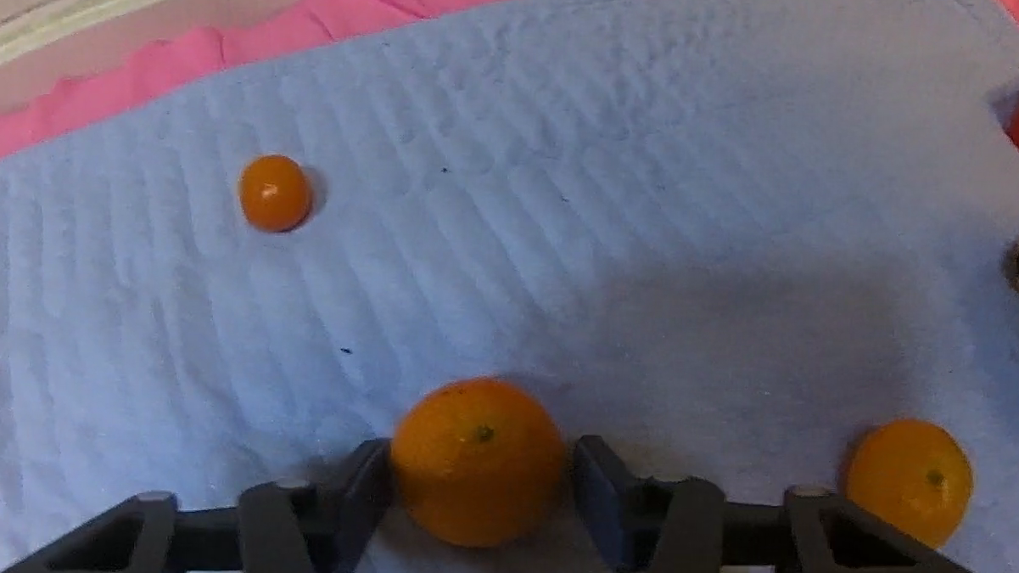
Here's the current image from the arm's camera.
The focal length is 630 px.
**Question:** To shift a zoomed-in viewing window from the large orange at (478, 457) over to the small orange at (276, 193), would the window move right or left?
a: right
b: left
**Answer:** b: left

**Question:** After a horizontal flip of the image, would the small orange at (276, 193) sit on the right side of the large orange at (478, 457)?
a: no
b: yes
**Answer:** b: yes

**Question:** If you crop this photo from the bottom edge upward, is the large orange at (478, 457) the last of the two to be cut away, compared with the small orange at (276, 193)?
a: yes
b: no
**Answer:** b: no

